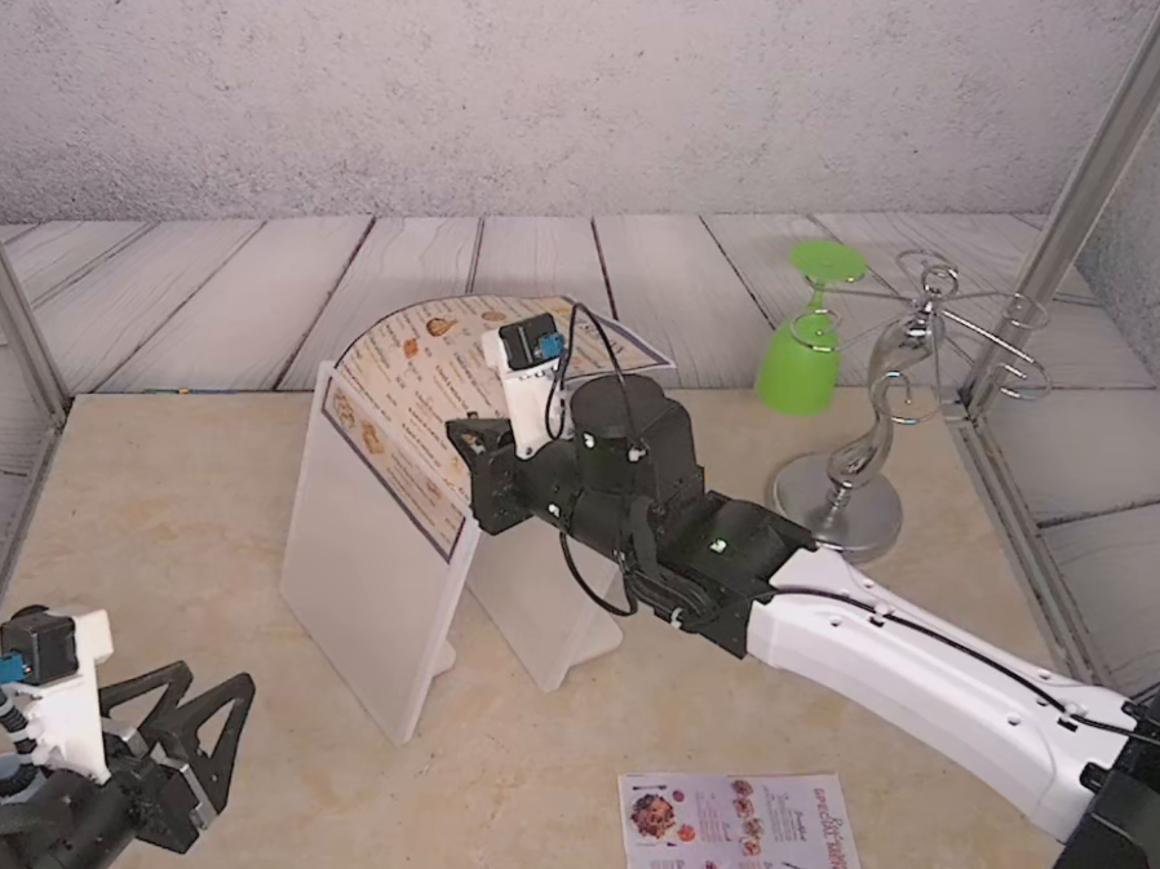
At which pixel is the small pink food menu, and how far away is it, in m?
(749, 854), 0.871 m
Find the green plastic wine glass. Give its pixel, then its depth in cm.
(798, 358), 102.9 cm
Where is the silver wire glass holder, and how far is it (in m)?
(968, 347), 0.913 m
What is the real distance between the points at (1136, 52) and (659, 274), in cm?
49.2
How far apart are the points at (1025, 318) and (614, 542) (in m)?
0.803
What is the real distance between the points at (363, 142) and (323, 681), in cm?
55.5
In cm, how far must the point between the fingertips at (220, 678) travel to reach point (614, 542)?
26.1
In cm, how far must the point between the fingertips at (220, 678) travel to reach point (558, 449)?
26.6
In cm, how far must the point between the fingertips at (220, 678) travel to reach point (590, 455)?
27.0
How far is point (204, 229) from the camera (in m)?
1.091
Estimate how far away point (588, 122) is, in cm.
99.9
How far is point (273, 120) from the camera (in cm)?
99.3
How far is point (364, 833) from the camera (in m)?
0.885
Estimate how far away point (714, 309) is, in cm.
118.2
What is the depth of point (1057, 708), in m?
0.468
